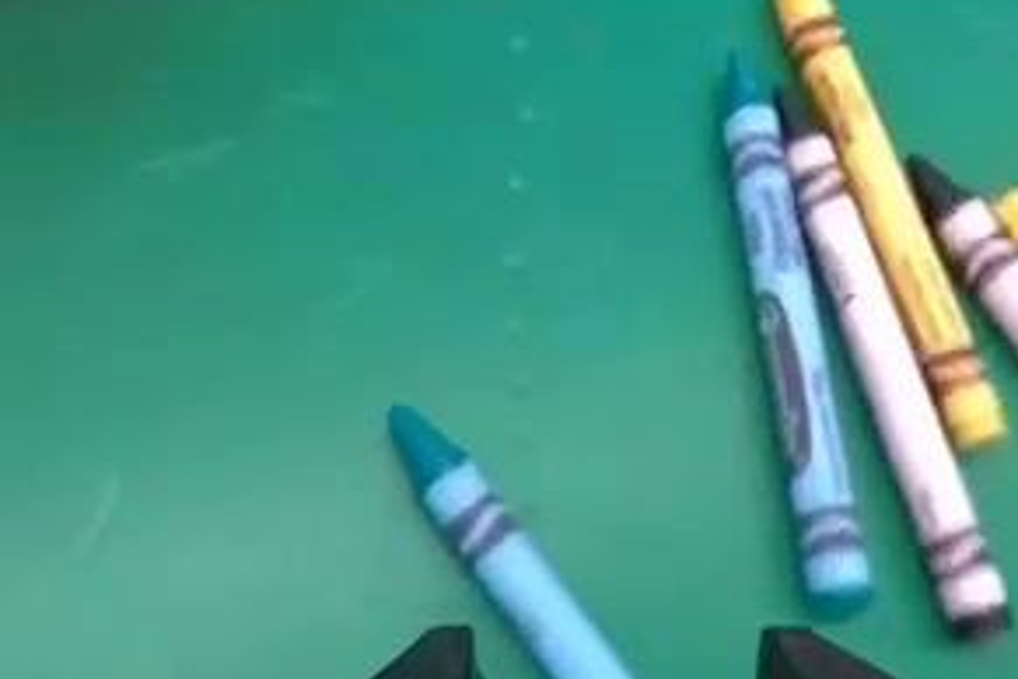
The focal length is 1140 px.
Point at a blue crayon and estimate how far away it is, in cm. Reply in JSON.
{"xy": [834, 561], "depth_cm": 15.6}
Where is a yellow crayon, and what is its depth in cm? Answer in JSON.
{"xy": [967, 400], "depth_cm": 16.7}
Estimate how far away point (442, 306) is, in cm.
16.4
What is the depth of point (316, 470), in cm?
15.4
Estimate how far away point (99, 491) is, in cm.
14.9
